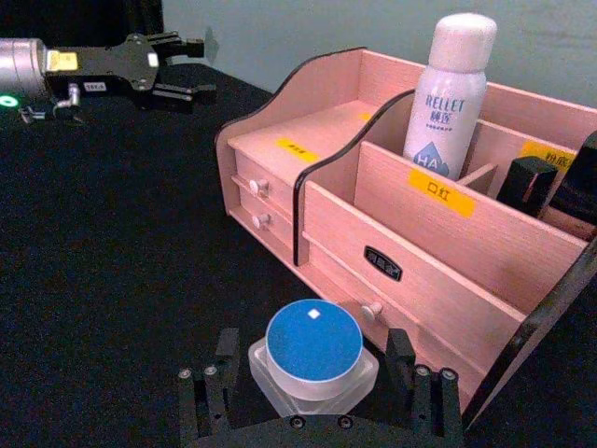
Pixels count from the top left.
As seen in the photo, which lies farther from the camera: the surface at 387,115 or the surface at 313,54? The surface at 313,54
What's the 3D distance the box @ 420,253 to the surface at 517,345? About 6.4 centimeters
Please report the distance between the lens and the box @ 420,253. About 20.5 centimeters
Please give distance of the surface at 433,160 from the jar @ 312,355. About 15.7 centimeters
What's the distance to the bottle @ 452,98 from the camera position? About 22.9 centimeters
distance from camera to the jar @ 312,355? About 19.4 centimeters
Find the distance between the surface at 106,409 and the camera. About 22.7 centimeters
